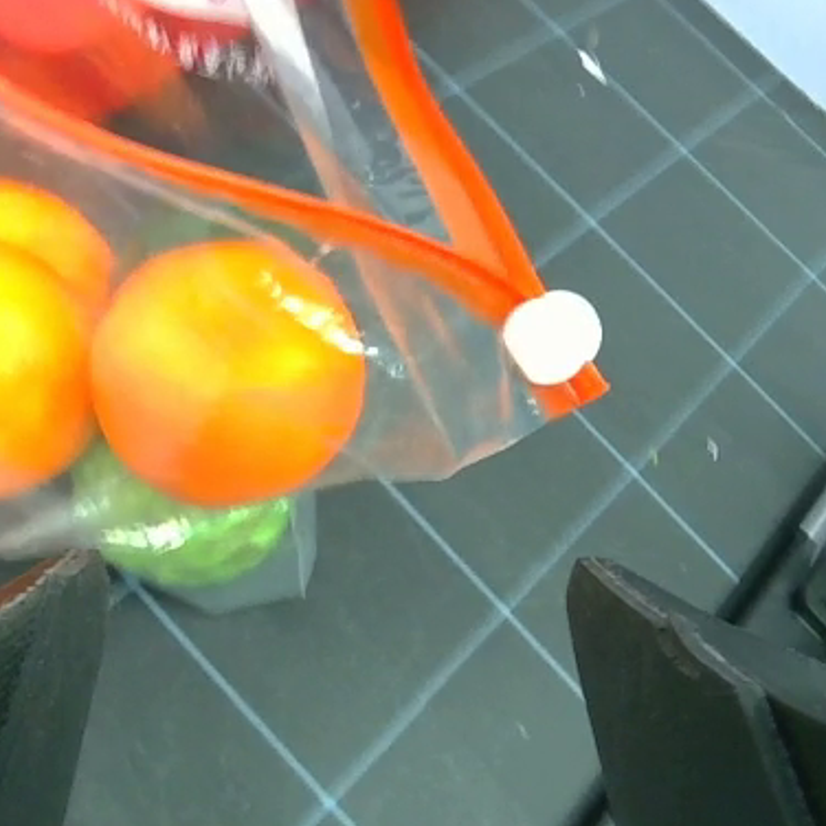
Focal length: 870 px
[request] Assuming the lens faces south, is the red-orange zip strip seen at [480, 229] east or west of the green fruit seen at [176, 545]?
[reply] West
[request] If the green fruit seen at [176, 545] and the red-orange zip strip swapped places, which one would move leftward in the picture, the green fruit seen at [176, 545] or the red-orange zip strip?
[reply] The red-orange zip strip
[request] A robot must accept the correct claim about distance to the camera. Which does it accept: the red-orange zip strip is nearer or the green fruit seen at [176, 545] is nearer?
[reply] The red-orange zip strip is nearer
[request] Stretching a string straight from the camera to each, which of the red-orange zip strip or the green fruit seen at [176, 545] needs more string?
[reply] The green fruit
[request] Plotting raw top-origin pixel (x, y) centers on a standard y-up chart, which point sits nearer the chart's bottom, the green fruit seen at [176, 545] or the red-orange zip strip?
[reply] The red-orange zip strip
